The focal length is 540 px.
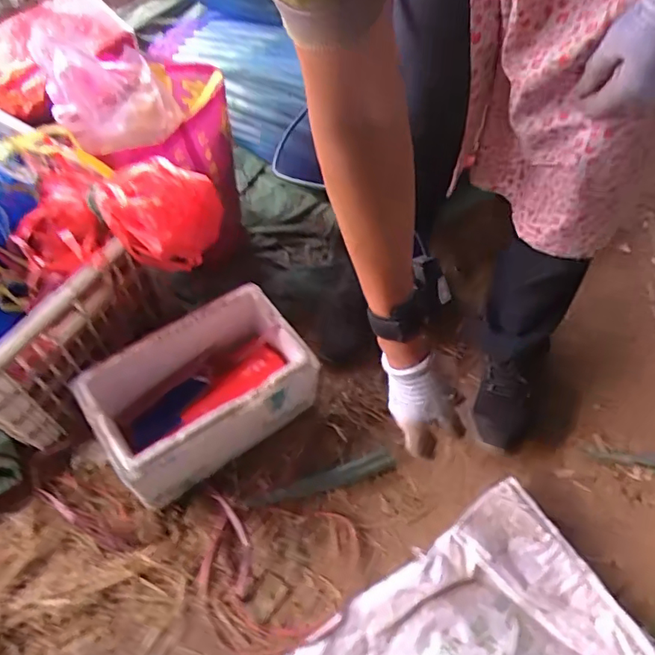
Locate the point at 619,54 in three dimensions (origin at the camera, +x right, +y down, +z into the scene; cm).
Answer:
(23.1, -21.6, 42.2)

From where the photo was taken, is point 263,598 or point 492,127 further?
point 263,598

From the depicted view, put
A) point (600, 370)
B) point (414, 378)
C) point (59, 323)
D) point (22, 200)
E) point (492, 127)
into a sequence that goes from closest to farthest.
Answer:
1. point (414, 378)
2. point (492, 127)
3. point (59, 323)
4. point (22, 200)
5. point (600, 370)

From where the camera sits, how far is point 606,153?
1.620 feet

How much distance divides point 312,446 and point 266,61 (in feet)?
2.237

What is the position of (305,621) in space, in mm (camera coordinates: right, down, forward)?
(-29, 391, 713)

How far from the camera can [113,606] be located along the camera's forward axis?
28.95 inches

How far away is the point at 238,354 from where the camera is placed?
0.820 metres

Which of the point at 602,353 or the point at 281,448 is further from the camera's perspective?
the point at 602,353

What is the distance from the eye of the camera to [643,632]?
67.9 centimetres

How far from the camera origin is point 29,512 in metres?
0.781

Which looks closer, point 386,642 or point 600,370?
point 386,642

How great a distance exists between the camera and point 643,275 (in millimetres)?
1009

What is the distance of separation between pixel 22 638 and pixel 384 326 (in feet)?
2.143

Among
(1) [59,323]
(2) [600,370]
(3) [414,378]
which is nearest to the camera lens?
(3) [414,378]

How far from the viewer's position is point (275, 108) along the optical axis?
3.233 ft

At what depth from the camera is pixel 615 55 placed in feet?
1.397

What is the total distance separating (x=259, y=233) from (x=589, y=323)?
2.044 feet

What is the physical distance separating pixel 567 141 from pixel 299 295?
550mm

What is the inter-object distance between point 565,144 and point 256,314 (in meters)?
0.497

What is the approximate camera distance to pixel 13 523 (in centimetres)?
77.0

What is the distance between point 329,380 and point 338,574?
11.27 inches

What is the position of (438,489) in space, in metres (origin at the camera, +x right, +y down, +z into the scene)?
(0.166, 0.243, 0.803)
